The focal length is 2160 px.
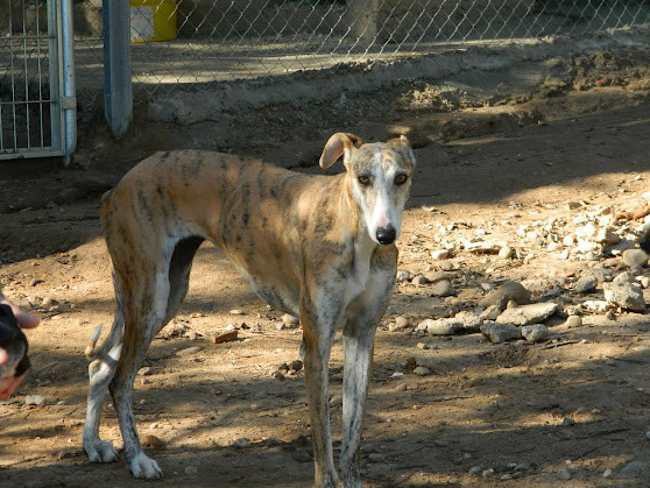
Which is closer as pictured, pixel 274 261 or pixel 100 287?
pixel 274 261

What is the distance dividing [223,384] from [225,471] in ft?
5.18

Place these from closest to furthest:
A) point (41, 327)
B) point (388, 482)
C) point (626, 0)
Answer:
point (388, 482) → point (41, 327) → point (626, 0)

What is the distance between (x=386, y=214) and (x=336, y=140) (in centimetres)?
95

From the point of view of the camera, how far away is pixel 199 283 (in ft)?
42.9

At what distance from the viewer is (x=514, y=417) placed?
964cm

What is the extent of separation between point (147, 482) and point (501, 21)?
41.0ft

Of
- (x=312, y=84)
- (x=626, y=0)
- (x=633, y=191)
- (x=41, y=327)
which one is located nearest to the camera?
(x=41, y=327)

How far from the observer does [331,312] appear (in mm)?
7961

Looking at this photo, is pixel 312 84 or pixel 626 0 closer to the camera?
pixel 312 84

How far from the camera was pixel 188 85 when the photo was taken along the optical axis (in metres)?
17.7

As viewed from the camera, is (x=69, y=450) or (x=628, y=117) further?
(x=628, y=117)

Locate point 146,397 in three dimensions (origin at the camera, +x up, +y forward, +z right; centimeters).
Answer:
(-74, 1041, -86)

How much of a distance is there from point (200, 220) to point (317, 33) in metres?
11.2

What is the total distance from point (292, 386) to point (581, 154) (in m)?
6.83

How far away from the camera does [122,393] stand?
9186mm

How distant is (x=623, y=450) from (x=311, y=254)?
1729 mm

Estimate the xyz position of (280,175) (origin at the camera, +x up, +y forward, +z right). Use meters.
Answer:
(0.29, 9.08, -0.19)

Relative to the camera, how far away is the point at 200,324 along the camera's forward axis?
1211 centimetres

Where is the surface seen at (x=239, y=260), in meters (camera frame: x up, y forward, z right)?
(-0.07, 9.14, -0.36)

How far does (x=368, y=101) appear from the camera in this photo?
18.5 metres

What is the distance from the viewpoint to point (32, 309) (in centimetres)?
1270

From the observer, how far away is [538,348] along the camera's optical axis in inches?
429
